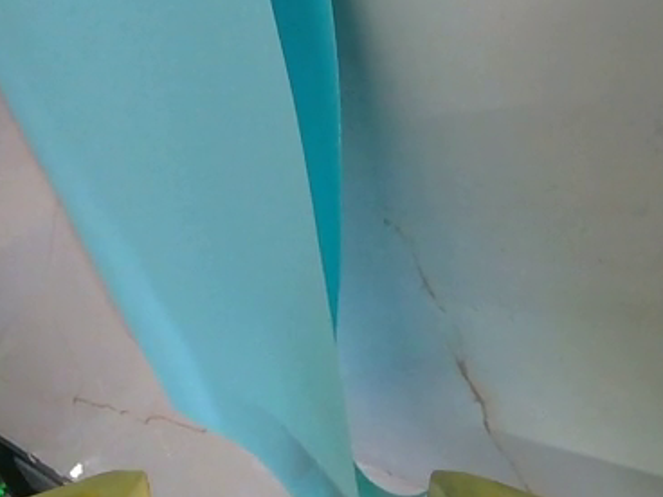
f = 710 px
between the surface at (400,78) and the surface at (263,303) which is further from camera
surface at (263,303)
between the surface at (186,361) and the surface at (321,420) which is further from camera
surface at (186,361)
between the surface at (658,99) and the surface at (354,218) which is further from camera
surface at (354,218)
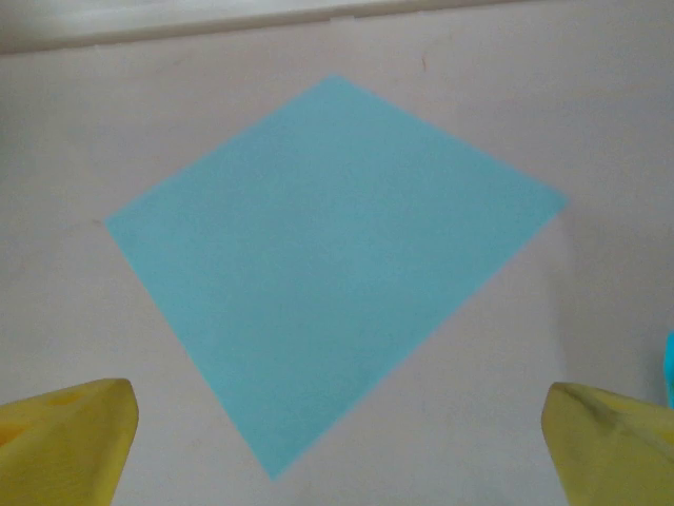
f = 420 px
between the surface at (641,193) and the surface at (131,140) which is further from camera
surface at (131,140)
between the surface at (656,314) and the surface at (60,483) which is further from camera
surface at (656,314)
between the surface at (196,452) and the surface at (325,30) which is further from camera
surface at (325,30)
